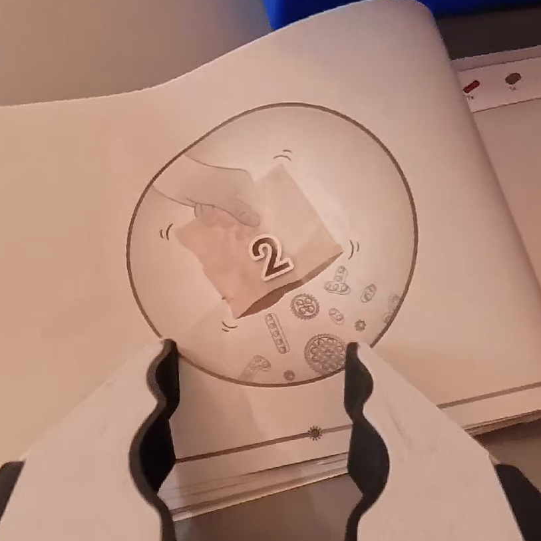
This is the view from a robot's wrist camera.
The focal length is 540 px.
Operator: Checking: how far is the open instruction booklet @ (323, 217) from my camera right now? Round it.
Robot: 17 centimeters.
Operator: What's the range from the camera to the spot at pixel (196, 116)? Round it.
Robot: 18 centimeters.
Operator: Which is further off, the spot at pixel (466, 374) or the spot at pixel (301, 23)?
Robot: The spot at pixel (301, 23).
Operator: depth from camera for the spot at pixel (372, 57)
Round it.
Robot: 18 centimeters.
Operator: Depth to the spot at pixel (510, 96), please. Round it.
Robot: 21 centimeters.
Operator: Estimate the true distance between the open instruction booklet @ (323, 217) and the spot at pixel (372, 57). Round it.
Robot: 5 centimeters.
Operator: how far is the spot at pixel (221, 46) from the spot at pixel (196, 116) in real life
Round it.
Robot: 4 centimeters.
